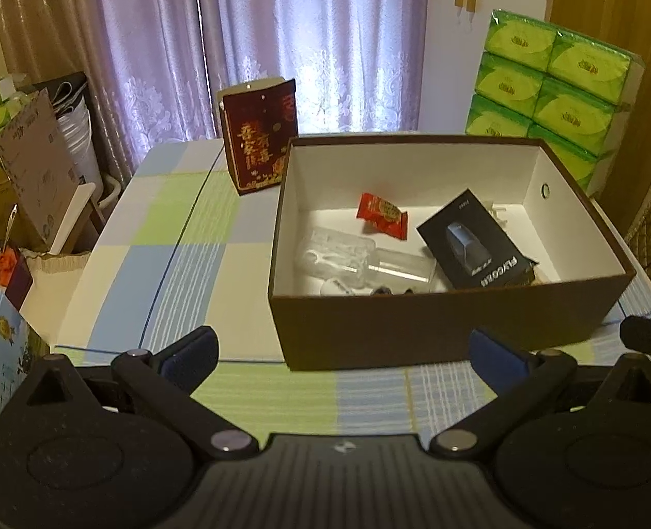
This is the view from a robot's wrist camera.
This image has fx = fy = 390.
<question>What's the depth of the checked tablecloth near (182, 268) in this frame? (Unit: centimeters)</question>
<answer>47.1 cm.</answer>
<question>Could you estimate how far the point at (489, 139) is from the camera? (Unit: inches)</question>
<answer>17.5 in.</answer>
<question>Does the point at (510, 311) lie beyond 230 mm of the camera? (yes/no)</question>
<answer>Yes.</answer>
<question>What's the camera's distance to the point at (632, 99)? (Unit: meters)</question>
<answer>0.415 m.</answer>
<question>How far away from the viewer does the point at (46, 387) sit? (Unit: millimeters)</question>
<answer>72 mm.</answer>
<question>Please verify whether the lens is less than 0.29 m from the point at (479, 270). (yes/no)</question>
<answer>No.</answer>
